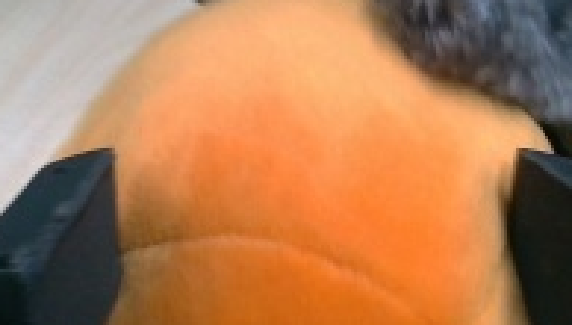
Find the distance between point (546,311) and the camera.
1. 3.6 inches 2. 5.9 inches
1

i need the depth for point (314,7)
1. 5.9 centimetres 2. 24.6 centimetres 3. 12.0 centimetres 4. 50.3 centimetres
3

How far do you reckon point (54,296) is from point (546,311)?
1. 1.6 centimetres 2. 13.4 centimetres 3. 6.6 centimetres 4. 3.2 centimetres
3

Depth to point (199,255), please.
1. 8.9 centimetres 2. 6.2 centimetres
1

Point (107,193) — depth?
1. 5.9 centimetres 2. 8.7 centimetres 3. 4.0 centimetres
2

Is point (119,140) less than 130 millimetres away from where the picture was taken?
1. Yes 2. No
1

